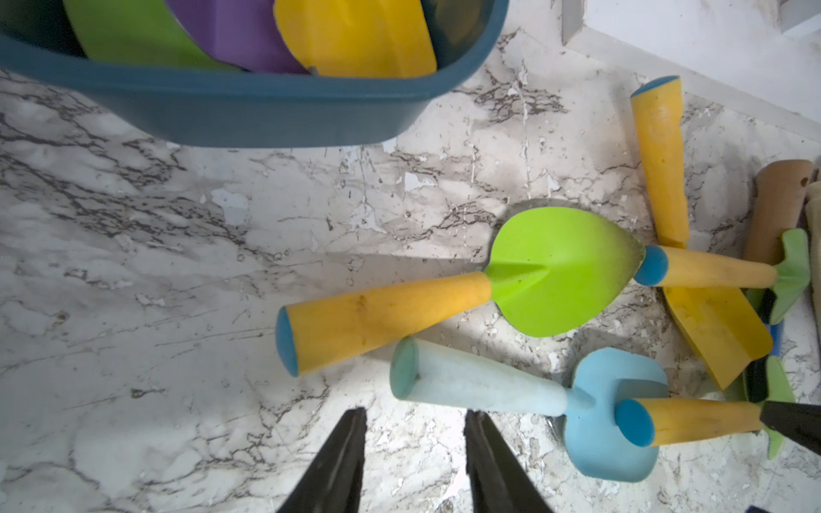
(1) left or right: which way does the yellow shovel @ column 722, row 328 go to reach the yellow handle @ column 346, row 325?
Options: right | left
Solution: left
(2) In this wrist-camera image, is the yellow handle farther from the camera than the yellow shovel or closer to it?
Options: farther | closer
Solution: closer
